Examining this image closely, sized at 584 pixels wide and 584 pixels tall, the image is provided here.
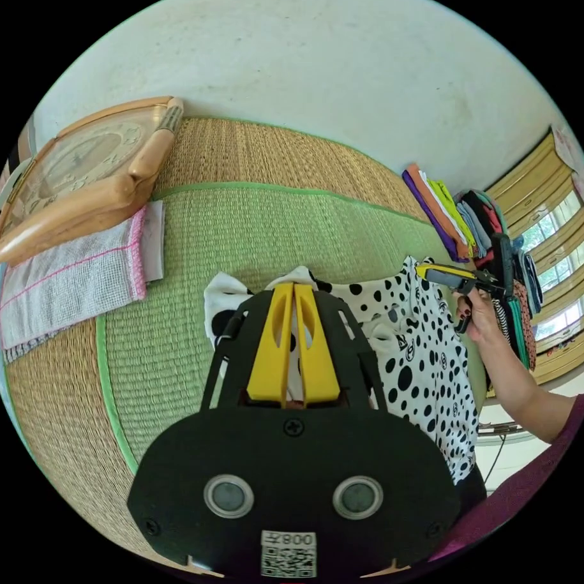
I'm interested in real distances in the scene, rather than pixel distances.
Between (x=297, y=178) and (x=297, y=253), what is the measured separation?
0.180 metres

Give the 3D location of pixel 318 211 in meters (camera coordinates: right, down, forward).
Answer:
(0.047, -0.140, 0.293)

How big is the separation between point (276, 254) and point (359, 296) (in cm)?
13.4

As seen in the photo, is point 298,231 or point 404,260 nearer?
point 298,231

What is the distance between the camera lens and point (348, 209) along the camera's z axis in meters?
0.331

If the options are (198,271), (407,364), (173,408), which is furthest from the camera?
(407,364)

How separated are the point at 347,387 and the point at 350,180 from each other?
47.9cm

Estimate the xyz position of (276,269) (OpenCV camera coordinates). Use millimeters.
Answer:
(-19, -28, 226)

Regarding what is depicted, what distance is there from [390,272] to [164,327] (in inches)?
14.62

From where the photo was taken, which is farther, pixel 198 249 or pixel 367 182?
pixel 367 182

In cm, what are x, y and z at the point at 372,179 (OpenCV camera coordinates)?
(24.8, -34.8, 45.6)

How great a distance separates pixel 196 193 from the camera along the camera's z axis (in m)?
0.215

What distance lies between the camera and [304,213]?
0.279m

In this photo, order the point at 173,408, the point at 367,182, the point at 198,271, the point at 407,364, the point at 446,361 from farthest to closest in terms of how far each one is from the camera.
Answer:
1. the point at 367,182
2. the point at 446,361
3. the point at 407,364
4. the point at 198,271
5. the point at 173,408

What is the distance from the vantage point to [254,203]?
9.73 inches

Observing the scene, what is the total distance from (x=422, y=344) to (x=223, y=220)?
1.316 feet

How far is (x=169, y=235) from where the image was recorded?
7.28 inches

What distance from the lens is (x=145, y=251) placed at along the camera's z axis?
0.154 meters

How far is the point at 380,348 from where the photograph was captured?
0.239 metres

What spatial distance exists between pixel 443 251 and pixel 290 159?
65.1 cm

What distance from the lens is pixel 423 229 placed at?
50.6 centimetres

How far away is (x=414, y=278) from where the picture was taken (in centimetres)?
33.8

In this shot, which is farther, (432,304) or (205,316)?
(432,304)
